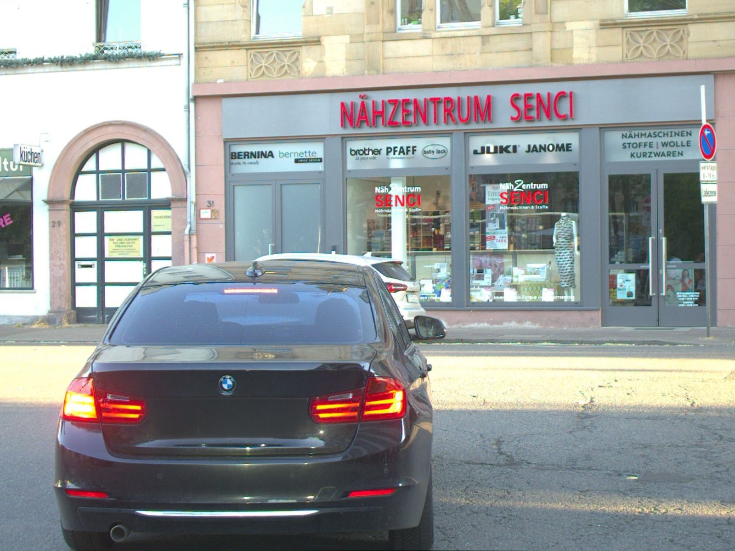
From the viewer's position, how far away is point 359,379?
6815mm

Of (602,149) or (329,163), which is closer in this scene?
(602,149)

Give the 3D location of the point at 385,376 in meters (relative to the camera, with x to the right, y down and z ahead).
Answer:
(0.08, 0.44, 6.91)

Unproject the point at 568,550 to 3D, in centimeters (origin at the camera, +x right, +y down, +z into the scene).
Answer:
(99, 135, 779)

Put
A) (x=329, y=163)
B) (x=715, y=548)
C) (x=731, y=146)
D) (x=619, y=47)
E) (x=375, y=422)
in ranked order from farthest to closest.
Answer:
(x=329, y=163) > (x=619, y=47) > (x=731, y=146) > (x=715, y=548) > (x=375, y=422)

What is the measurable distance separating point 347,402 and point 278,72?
23681 mm

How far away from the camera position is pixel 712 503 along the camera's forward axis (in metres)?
9.04

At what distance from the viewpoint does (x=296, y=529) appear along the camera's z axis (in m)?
6.63

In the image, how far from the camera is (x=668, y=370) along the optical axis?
17.2 meters

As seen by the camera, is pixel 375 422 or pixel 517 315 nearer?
pixel 375 422

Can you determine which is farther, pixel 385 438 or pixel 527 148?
pixel 527 148

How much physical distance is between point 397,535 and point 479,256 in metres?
21.9

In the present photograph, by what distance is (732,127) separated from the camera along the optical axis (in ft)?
88.3

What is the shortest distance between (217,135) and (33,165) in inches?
164

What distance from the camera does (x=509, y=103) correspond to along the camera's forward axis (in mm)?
28248

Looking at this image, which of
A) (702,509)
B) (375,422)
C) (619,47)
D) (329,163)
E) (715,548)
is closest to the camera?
(375,422)

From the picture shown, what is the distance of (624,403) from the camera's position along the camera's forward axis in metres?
13.8

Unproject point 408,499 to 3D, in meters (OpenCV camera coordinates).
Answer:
(0.17, 0.96, 6.75)

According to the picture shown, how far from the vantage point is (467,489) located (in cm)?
956

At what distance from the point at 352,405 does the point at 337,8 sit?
23318 millimetres

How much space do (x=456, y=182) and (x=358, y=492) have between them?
84.4 ft

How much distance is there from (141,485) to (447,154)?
883 inches

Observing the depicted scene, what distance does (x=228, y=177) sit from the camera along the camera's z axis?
99.3 feet
